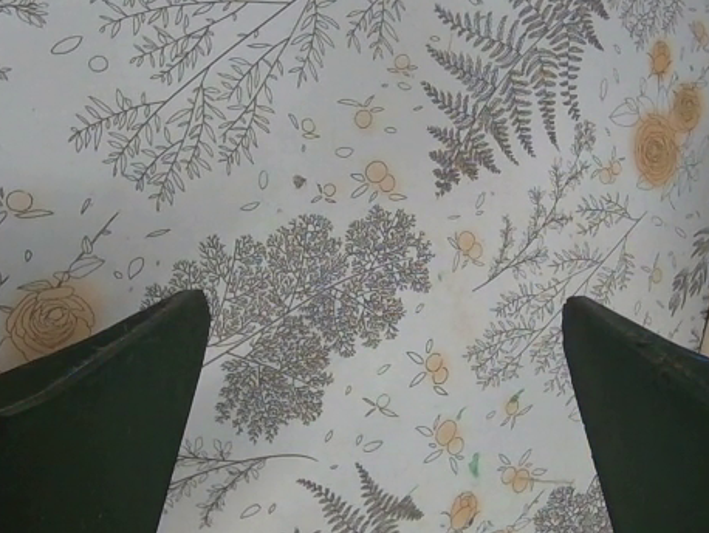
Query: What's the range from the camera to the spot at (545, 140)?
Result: ~31.5 centimeters
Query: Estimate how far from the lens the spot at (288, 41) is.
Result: ~24.8 centimeters
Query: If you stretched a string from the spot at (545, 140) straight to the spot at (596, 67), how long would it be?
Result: ~5.8 centimeters
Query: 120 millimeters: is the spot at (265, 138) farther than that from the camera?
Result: yes
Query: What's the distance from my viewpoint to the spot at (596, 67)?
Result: ~32.8 centimeters
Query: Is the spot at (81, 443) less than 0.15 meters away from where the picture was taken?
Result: yes
